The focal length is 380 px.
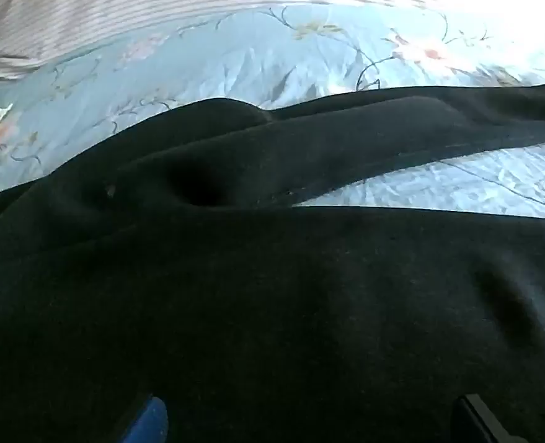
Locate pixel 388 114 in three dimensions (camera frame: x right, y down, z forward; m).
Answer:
(0.090, -0.088, 0.289)

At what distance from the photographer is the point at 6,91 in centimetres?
55.3

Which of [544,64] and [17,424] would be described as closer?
[17,424]

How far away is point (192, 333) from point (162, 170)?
0.386 feet

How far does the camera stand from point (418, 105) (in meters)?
0.309

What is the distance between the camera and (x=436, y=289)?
179 millimetres

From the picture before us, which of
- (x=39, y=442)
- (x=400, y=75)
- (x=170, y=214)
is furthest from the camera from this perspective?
(x=400, y=75)

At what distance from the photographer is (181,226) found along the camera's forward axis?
217 mm

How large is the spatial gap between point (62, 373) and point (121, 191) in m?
0.122

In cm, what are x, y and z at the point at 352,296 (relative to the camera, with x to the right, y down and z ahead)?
(3.9, 3.6, 18.0)

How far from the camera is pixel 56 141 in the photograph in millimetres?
401

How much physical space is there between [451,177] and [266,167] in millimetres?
133

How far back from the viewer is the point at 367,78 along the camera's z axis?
408 mm

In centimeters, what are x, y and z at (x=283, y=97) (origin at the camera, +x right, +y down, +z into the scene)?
(0.9, -13.3, 39.6)

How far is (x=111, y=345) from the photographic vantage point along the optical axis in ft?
0.569

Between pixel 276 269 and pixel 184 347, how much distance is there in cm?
6.1

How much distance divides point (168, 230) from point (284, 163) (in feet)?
0.286

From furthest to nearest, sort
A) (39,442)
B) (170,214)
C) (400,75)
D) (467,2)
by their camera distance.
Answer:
(467,2) → (400,75) → (170,214) → (39,442)

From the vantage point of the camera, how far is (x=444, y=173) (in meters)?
0.263

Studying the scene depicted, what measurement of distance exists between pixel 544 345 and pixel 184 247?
0.647ft

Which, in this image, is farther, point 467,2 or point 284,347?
point 467,2

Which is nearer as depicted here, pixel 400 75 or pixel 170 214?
pixel 170 214

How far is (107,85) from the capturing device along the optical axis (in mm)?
474
